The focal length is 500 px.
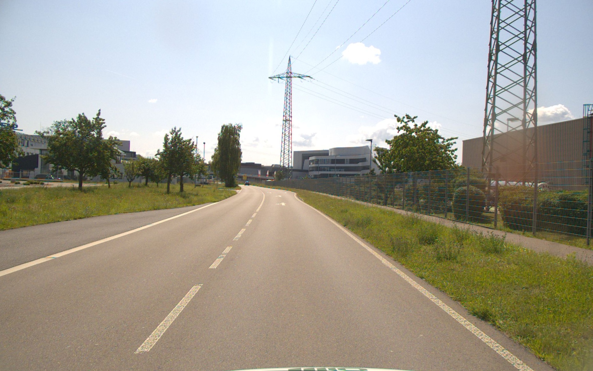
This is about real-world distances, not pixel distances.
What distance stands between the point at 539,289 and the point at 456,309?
1602 mm

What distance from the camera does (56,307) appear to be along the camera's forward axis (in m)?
6.10

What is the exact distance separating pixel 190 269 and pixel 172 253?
1952 millimetres

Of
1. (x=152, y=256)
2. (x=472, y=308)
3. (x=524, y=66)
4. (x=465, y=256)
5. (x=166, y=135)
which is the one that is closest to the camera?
(x=472, y=308)

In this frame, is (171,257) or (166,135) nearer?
(171,257)

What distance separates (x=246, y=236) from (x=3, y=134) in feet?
60.9

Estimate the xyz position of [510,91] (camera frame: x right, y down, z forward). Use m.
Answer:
(15.29, -6.38, 36.51)

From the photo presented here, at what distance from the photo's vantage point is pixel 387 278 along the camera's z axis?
8.10 meters

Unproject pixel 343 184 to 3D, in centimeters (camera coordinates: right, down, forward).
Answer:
(458, 18, 5403)

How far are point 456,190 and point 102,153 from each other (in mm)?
30020

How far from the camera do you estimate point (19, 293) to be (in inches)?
270

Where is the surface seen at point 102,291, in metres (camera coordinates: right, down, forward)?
(-2.88, 1.49, 7.21)

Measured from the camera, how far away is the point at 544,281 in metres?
7.52

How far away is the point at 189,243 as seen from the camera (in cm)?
1273

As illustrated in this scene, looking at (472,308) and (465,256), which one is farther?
(465,256)

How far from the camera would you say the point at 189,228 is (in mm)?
16869

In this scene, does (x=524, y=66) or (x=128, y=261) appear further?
(x=524, y=66)

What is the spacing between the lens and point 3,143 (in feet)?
84.1

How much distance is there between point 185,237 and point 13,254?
4424 millimetres

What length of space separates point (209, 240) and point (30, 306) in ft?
23.7

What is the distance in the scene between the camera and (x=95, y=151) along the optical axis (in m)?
40.9

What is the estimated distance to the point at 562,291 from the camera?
22.0ft

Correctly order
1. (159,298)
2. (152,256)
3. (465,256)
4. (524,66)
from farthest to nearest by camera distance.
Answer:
(524,66) → (152,256) → (465,256) → (159,298)
